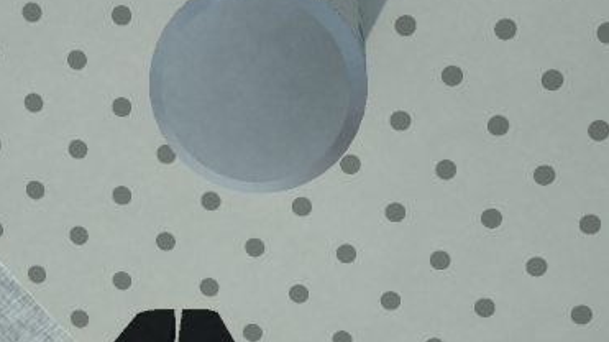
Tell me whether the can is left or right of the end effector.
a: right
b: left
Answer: a
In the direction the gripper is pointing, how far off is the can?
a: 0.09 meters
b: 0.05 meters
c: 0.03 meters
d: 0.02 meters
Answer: a
